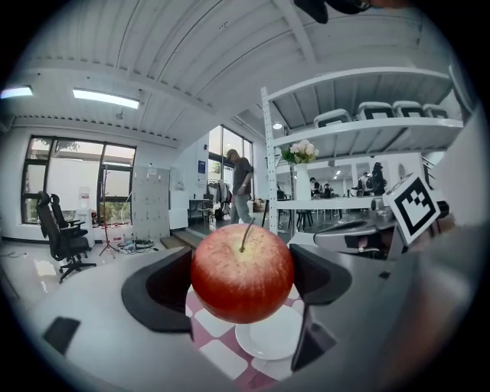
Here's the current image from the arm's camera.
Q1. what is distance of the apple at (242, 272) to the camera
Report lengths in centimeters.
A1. Close to 6.7 cm.

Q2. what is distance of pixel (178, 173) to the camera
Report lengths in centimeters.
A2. Close to 302.0 cm.

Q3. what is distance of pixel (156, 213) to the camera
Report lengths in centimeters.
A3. Close to 239.9 cm.

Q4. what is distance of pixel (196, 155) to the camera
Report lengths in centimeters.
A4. Close to 372.0 cm.

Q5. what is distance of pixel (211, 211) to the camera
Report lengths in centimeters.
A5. Close to 392.5 cm.

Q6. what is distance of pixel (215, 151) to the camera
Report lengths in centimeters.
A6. Close to 467.9 cm.

